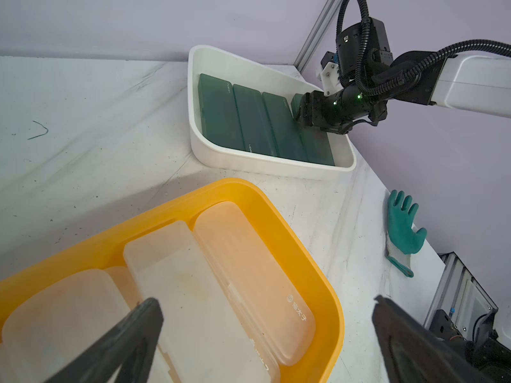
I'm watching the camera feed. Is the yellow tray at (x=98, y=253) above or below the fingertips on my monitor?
above

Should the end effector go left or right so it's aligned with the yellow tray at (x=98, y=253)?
left

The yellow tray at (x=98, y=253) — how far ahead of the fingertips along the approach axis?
3.8 inches

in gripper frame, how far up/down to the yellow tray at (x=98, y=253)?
2.3 inches down

